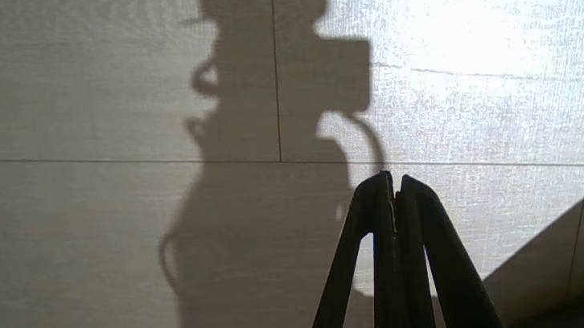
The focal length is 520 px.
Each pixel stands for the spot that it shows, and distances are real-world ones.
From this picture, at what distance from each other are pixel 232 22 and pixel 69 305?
0.352 m

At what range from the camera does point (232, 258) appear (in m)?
0.537

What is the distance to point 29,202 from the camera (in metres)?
0.548

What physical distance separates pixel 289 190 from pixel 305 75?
0.110 meters

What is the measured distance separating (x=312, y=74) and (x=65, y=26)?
8.57 inches

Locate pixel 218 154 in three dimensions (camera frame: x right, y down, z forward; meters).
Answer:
(-0.067, -0.008, 0.506)

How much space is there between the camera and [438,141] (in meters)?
0.475

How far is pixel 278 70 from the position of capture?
18.74 inches

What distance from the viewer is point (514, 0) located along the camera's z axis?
43.2 cm

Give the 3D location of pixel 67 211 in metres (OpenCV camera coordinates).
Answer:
(-0.222, 0.048, 0.545)

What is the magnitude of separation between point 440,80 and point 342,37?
3.68 inches

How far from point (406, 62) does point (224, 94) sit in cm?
16.4

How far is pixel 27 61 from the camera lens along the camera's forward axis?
50.4cm

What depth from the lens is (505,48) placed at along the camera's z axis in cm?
44.4

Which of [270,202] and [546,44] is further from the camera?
[270,202]

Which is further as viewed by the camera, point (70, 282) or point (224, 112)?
point (70, 282)

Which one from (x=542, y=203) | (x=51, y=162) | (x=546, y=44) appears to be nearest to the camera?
(x=546, y=44)

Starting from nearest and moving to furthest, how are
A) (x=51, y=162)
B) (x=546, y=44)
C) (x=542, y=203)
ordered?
1. (x=546, y=44)
2. (x=542, y=203)
3. (x=51, y=162)

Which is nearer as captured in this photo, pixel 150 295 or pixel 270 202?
pixel 270 202

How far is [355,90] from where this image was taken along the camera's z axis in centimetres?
47.2

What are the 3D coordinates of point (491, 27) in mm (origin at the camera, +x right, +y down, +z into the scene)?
(170, -116, 441)

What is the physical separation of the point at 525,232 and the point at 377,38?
0.234 m

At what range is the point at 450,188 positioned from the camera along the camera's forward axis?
48.6cm
